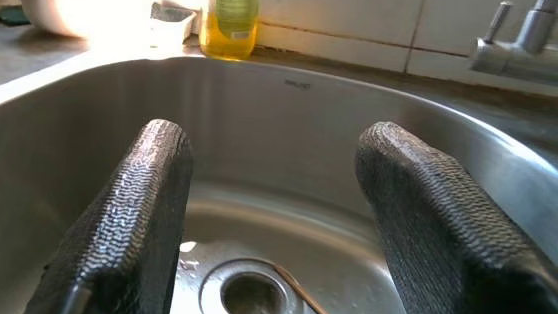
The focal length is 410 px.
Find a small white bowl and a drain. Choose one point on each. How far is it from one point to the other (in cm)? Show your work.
Small white bowl: at (94, 8), depth ≈ 49.3 cm
Drain: at (250, 295), depth ≈ 42.7 cm
Difference in the image plane ≈ 36.9 cm
Depth difference = 49.3 − 42.7 = 6.6 cm
Total distance = √(difference in the image plane² + depth difference²) = √(36.9² + 6.6²) = 37.5 cm
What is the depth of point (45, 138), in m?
0.367
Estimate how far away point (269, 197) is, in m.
0.516
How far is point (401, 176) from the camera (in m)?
0.082
